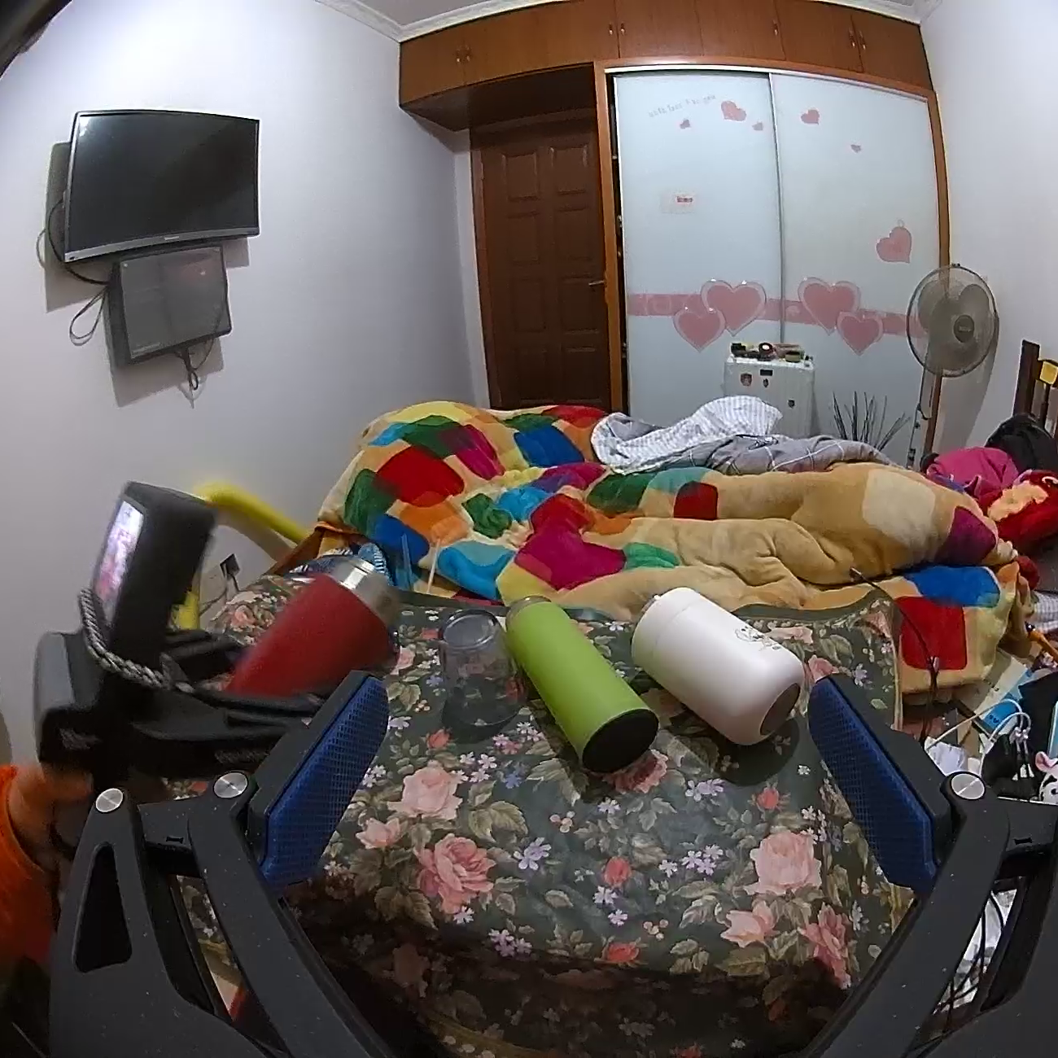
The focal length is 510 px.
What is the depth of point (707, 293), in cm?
195.7
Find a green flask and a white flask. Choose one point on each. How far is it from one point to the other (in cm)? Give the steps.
Green flask: at (577, 684), depth ≈ 37.4 cm
White flask: at (715, 675), depth ≈ 35.3 cm
Gap in the image plane ≈ 10.2 cm
Depth gap = 37.4 − 35.3 = 2.1 cm
Distance = √(gap in the image plane² + depth gap²) = √(10.2² + 2.1²) = 10.4 cm
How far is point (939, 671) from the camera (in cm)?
53.2
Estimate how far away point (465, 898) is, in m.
0.270
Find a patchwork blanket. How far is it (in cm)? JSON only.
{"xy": [609, 521], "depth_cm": 89.5}
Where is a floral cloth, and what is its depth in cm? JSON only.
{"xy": [577, 880], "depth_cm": 28.2}
